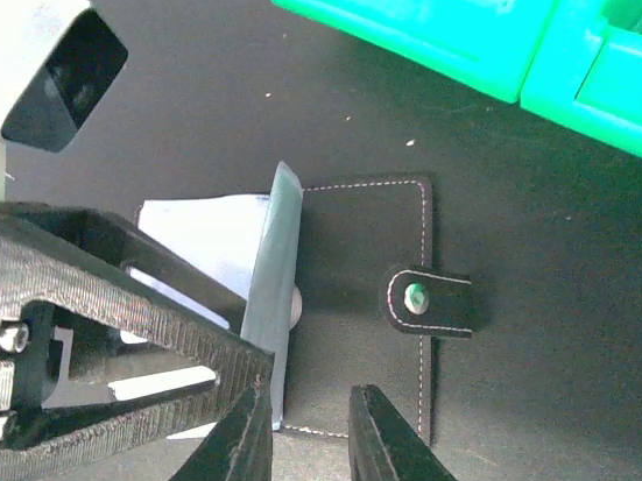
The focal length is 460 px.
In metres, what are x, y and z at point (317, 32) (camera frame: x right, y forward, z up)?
(-0.002, 0.224, 0.101)

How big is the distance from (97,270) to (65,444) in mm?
43

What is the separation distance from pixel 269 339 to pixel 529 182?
0.369 ft

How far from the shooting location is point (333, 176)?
203 millimetres

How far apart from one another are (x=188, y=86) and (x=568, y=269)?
0.21 metres

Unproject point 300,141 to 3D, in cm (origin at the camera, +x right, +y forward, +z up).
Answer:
(-1.0, 21.4, 4.6)

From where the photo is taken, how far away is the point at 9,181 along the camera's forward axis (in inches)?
11.71

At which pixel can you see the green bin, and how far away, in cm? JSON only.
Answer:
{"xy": [418, 29], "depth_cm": 16.2}

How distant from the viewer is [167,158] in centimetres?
24.4

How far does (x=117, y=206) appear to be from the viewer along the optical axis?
0.25 m

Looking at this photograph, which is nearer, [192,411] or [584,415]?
[192,411]

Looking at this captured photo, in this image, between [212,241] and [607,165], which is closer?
[607,165]

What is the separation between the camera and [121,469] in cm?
21.2

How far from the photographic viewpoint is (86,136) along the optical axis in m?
0.28

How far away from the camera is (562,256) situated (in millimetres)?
162

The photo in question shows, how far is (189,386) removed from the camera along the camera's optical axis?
0.399 feet

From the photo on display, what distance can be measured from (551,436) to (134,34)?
0.30 meters

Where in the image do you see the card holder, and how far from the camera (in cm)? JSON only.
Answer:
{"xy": [360, 262], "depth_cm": 18.9}

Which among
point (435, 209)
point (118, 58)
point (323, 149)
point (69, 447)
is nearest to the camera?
point (69, 447)
